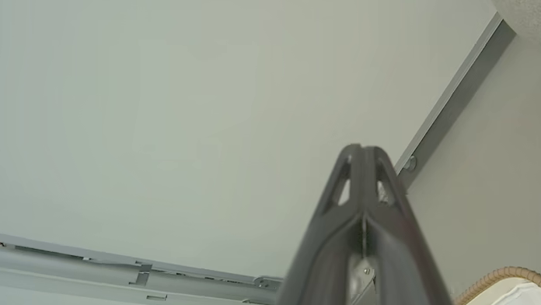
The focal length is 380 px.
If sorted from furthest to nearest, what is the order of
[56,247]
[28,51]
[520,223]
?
[56,247] > [28,51] > [520,223]

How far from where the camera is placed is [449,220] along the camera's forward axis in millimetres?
685

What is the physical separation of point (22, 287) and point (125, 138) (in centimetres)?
31.8

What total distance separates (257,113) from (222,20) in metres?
0.174

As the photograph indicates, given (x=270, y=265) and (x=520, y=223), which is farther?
(x=270, y=265)

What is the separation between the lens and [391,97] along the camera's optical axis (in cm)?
68.1

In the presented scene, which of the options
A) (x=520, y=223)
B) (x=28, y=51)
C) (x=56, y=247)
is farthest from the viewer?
(x=56, y=247)

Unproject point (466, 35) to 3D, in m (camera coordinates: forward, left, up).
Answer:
(0.608, -0.343, 0.206)

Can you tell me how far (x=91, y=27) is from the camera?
61.2cm

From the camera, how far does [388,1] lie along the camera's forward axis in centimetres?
58.0

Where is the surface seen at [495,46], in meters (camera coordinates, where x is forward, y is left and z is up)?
(0.663, -0.435, 0.206)

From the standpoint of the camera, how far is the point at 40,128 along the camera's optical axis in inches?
27.85

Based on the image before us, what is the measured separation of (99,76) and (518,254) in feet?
2.316

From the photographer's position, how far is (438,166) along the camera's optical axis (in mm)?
756

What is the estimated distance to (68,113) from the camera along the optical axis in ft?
2.270

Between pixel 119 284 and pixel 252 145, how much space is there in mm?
396

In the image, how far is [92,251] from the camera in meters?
0.878

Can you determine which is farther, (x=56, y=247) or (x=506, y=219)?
(x=56, y=247)

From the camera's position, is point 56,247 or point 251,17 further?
point 56,247

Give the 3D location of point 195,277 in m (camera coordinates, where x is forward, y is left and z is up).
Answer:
(0.938, 0.163, -0.282)

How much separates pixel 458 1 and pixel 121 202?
72.3cm

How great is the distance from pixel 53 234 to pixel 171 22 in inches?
20.09

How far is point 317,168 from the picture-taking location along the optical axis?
77.5cm
